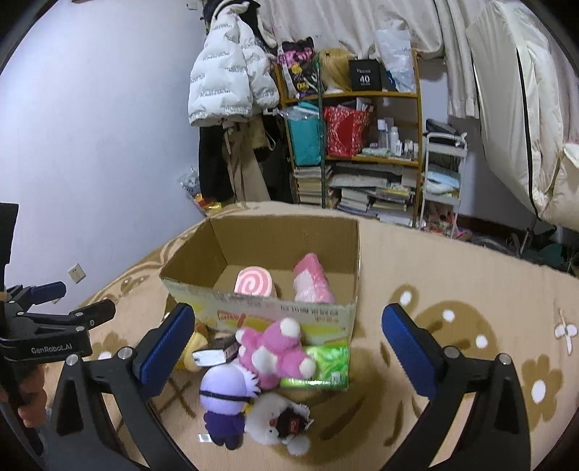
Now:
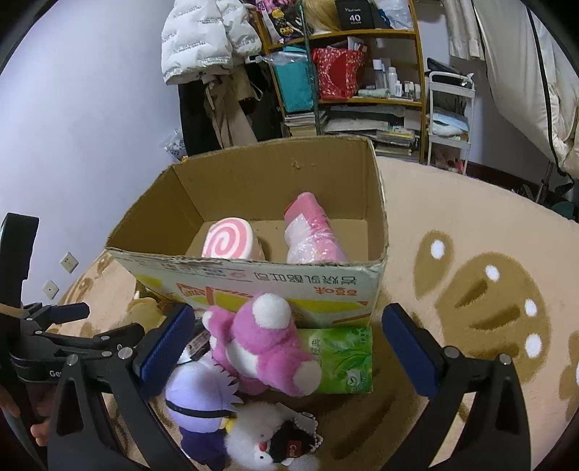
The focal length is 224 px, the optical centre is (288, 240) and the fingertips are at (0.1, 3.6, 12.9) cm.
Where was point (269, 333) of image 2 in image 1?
[288, 340]
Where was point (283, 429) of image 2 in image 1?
[286, 412]
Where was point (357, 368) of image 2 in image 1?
[338, 371]
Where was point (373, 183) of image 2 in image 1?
[356, 254]
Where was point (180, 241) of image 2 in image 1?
[208, 277]
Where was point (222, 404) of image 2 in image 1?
[246, 392]
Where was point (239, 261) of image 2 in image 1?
[267, 298]
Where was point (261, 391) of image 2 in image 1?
[274, 385]
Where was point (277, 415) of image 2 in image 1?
[283, 401]
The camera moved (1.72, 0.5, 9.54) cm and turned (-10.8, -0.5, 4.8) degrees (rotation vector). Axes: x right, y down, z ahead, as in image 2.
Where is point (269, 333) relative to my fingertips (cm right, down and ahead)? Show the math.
Same point in image 1: (288, 340)
Lens distortion: too large to triangulate
Depth ≈ 11.0 cm
Right of the camera ≈ -1.0 cm
Down from the camera ≈ 4.9 cm
Offset = (right, down, depth) - fingertips = (-1.0, 4.9, 11.0) - (0.1, 3.6, 12.9) = (-1.1, 1.3, -1.9) cm
Would closing now pinch that exact spot? yes
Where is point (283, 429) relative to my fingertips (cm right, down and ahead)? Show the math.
Same point in image 1: (286, 412)
Lens distortion: significant, but it mostly cancels in the depth
Corrected for the turn = (286, 412) rotated by (10.8, 0.5, -4.8) degrees = (299, 352)
Parallax in y = 352 - 429 = -77 px
Pixels from centre = 352 - 240 = 112 px
Depth = (focal length * move down - pixels from centre * move ahead) / parallax = (224 * 0.5 - 112 * 9.54) / (-77) = (112 - 1068.48) / (-77) = -956.48 / (-77) = 12.4 cm
Right of the camera ≈ -0.4 cm
Down from the camera ≈ 14.3 cm
Offset = (right, down, depth) - fingertips = (-0.4, 14.3, 12.4) - (0.1, 3.6, 12.9) = (-0.5, 10.7, -0.5) cm
Would closing now pinch that exact spot? no
